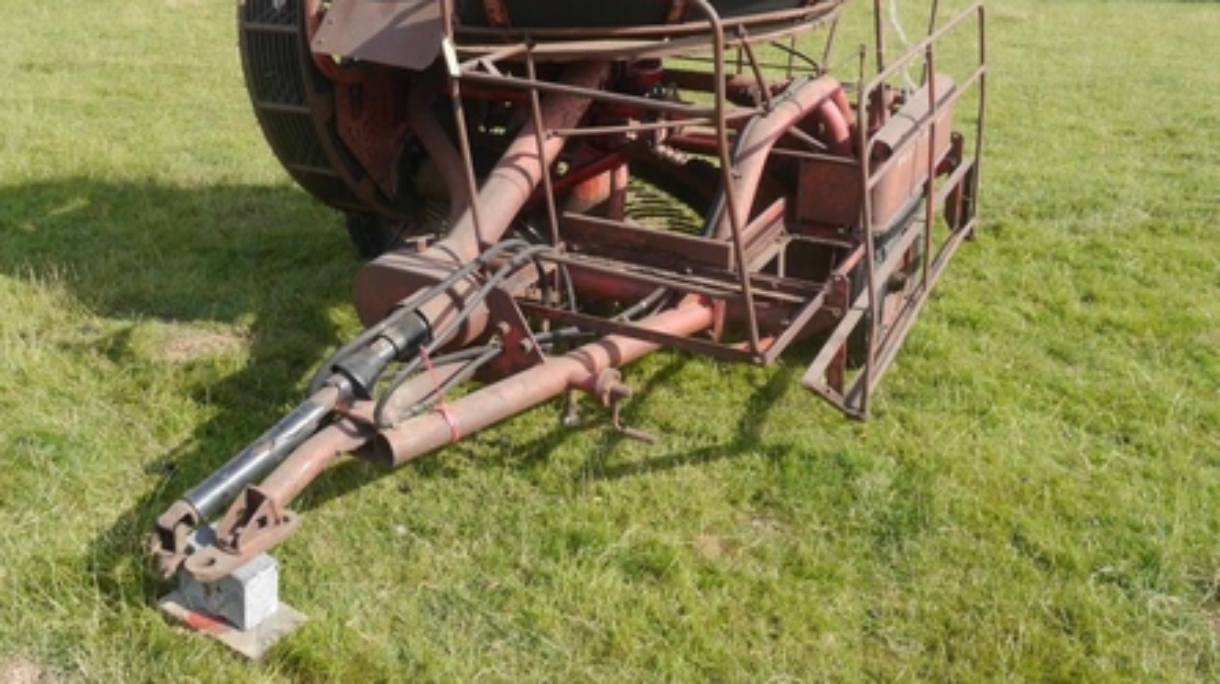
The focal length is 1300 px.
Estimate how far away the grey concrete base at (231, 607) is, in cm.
325.4
